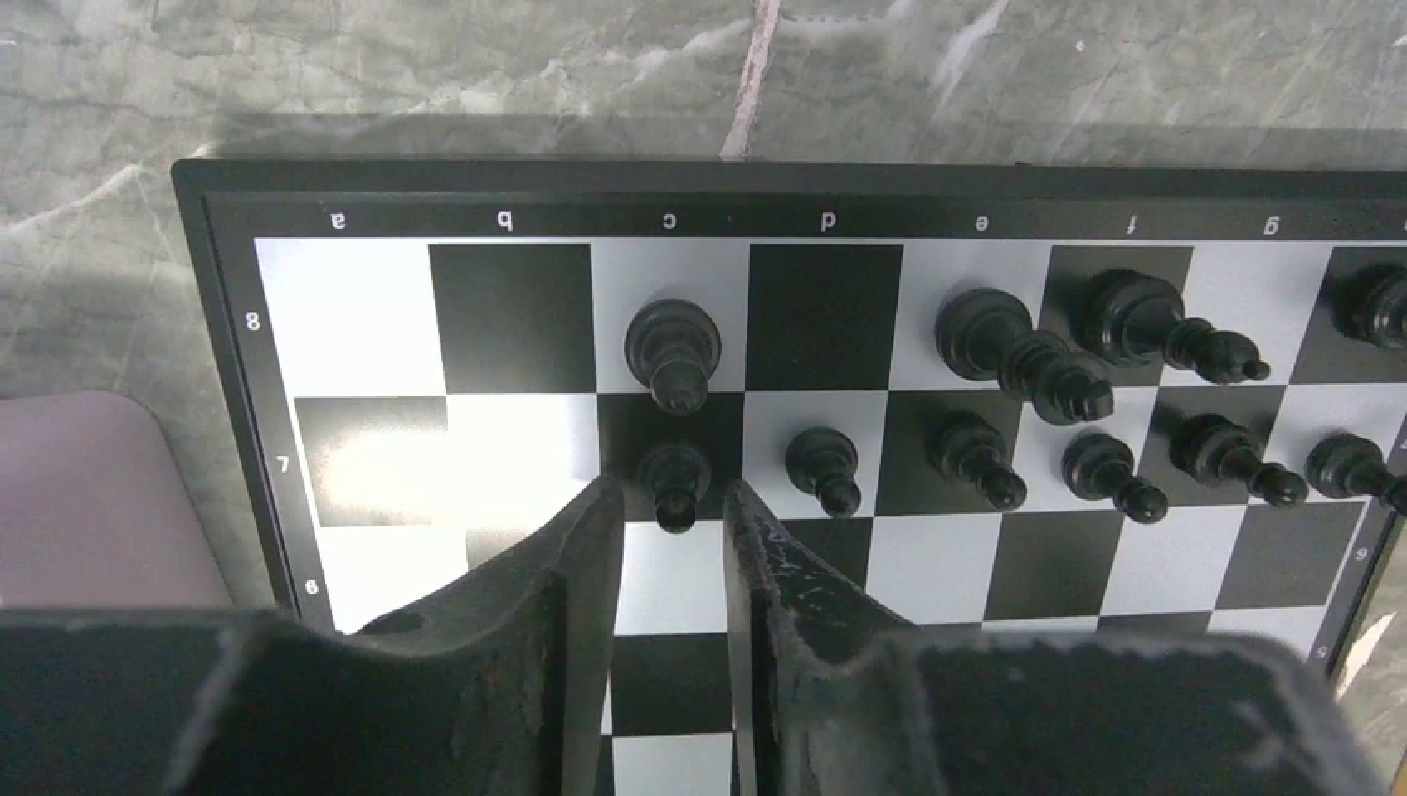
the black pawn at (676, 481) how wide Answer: 1.4 cm
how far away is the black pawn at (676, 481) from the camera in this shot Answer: 16.0 cm
